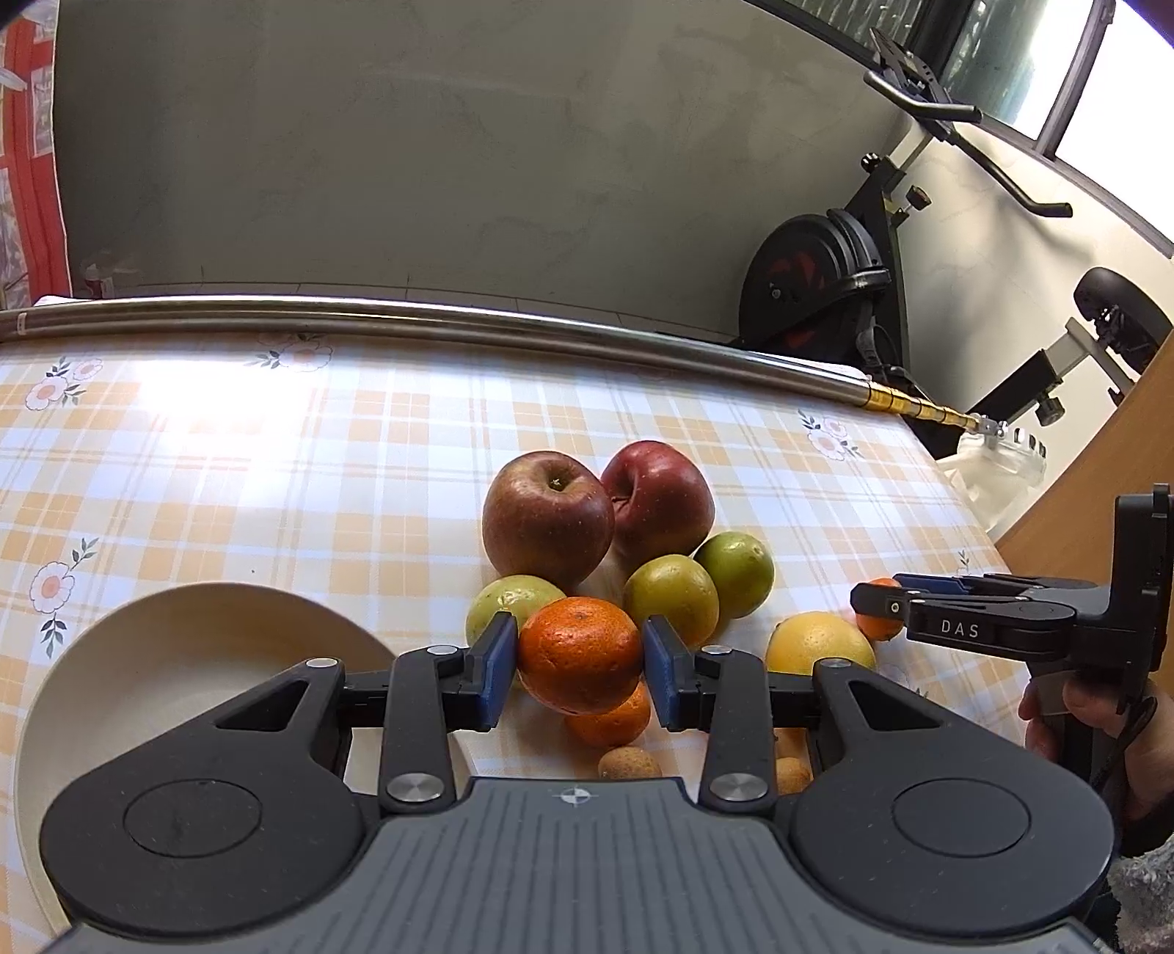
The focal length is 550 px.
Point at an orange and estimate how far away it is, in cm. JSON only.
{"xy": [580, 650], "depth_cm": 13.0}
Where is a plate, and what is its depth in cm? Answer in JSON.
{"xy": [173, 654], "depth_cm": 18.1}
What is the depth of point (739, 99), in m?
1.057
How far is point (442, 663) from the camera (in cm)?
10.3
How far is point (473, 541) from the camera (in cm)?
28.2
